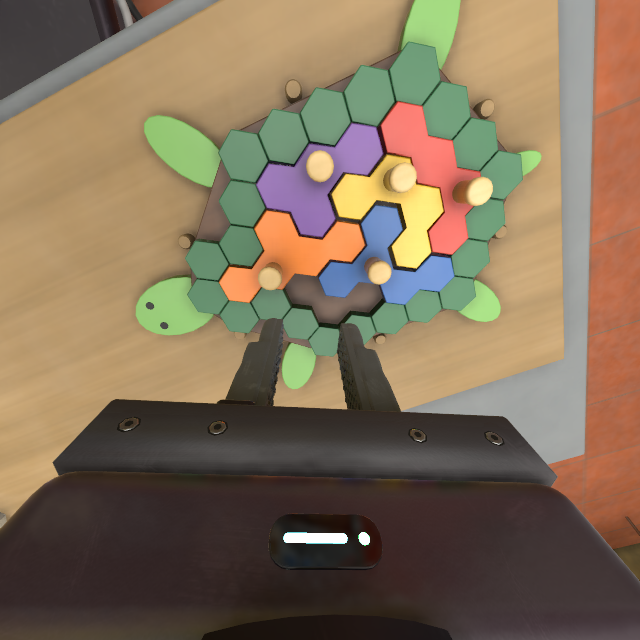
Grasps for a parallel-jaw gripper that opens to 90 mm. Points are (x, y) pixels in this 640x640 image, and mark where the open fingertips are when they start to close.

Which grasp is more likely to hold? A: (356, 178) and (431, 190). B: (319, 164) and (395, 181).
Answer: A

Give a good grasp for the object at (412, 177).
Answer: [[390, 144], [398, 212]]

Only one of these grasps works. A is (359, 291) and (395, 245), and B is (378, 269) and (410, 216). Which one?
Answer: A

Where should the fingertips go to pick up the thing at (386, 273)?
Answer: [[355, 286], [395, 246]]

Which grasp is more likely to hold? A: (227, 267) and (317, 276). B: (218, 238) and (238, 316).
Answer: A

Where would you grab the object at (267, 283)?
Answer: [[246, 272], [299, 273]]

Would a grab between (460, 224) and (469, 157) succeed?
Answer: Yes

